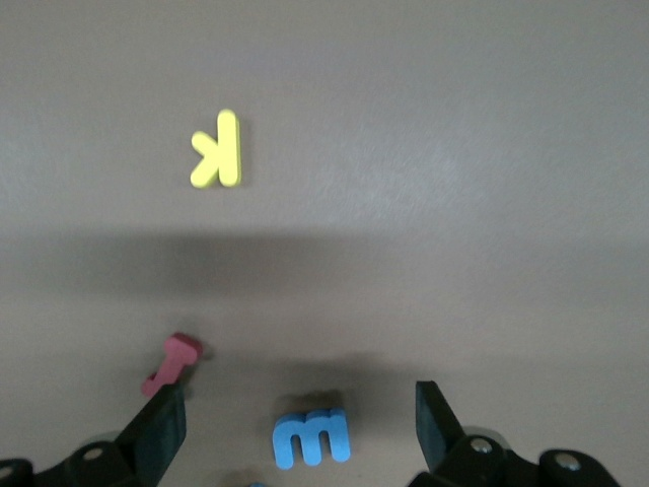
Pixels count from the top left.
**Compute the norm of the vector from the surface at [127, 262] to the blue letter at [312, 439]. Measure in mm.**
It comes to 123 mm.

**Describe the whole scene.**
A few colourful letter-shaped pieces are scattered on a plain grey surface, including a yellow one shaped like a k, a blue m and a pinkish-red piece partly hidden by the gripper. A small bit of something blue also shows at the bottom edge. Two black gripper fingers reach in from the bottom corners, and soft shadows fall across the surface.

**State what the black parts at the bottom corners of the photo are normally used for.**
Grasping and picking up objects

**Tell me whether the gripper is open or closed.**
The gripper is open, with its two jaws spread apart.

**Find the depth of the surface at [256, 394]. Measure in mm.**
193 mm, roughly.

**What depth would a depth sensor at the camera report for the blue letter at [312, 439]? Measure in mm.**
About 188 mm.

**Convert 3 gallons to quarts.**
12 quarts

